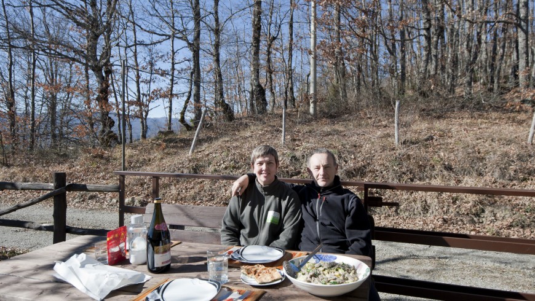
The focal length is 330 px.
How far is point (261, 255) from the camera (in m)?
2.172
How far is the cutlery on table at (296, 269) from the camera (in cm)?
181.4
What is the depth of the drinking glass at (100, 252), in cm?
217.6
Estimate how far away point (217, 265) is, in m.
1.811
